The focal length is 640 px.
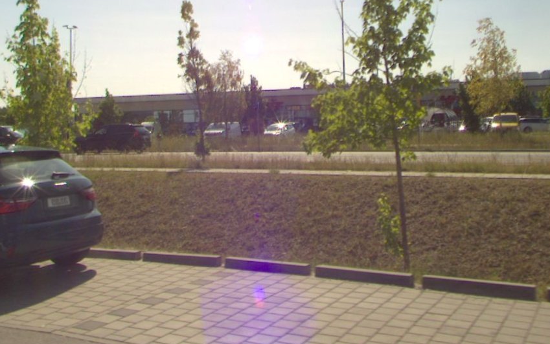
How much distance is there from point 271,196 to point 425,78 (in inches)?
230

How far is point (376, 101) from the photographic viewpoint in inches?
467

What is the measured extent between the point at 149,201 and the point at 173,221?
3.80 ft

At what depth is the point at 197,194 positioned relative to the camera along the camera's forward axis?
16095 millimetres

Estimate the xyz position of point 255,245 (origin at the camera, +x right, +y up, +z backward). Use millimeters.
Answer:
(-434, -1516, -13856)

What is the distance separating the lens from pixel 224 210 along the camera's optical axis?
49.9ft

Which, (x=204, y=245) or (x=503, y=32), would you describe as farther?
(x=503, y=32)

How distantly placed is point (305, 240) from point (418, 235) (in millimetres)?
2340

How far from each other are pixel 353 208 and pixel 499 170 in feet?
17.6

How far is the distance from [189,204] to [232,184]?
1.25 meters

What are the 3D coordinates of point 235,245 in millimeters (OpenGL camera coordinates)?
(-862, -1534, -13983)

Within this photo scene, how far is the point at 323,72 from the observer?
11.4 m

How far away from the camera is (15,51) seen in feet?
44.7

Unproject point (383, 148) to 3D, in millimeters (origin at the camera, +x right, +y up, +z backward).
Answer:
(1938, 410, -11436)

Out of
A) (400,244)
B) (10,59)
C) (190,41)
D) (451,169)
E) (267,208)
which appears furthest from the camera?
(190,41)

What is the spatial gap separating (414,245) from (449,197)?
174 cm

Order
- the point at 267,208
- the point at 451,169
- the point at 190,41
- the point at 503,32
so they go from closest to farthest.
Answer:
the point at 267,208 < the point at 451,169 < the point at 190,41 < the point at 503,32

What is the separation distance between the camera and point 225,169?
19975 mm

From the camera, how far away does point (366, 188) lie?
14.9 metres

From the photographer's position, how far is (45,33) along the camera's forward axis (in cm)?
1385

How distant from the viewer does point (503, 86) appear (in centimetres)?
3822

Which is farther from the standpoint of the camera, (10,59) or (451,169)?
(451,169)

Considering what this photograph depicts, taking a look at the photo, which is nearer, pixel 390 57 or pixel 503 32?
pixel 390 57
